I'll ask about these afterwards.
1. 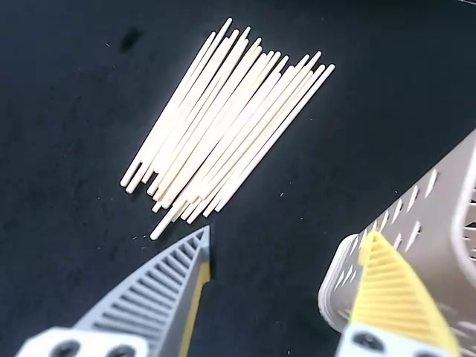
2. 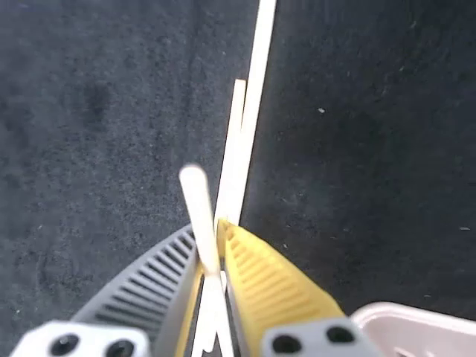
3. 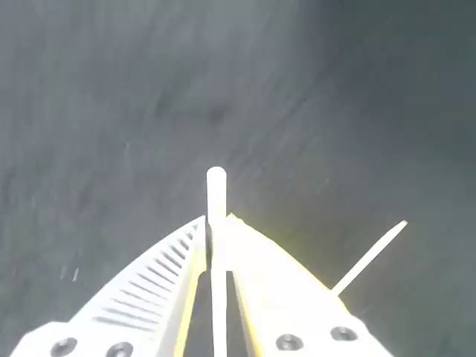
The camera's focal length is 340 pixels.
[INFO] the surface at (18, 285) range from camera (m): 0.205
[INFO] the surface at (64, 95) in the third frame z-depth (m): 0.227
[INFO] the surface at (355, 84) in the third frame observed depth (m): 0.281
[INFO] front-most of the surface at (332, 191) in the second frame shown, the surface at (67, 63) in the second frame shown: surface at (67, 63) in the second frame shown
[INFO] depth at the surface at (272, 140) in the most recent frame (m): 0.258
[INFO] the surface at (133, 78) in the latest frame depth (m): 0.238
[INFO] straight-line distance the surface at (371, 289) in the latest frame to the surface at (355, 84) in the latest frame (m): 0.164
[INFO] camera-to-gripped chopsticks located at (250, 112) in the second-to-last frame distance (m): 0.134
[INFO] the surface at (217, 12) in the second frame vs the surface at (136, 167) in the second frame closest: surface at (217, 12) in the second frame
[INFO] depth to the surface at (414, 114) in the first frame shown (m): 0.307
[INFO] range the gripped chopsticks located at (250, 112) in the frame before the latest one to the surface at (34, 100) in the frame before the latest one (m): 0.085
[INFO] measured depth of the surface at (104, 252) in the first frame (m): 0.267
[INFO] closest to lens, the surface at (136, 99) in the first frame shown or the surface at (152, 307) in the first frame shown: surface at (152, 307) in the first frame shown
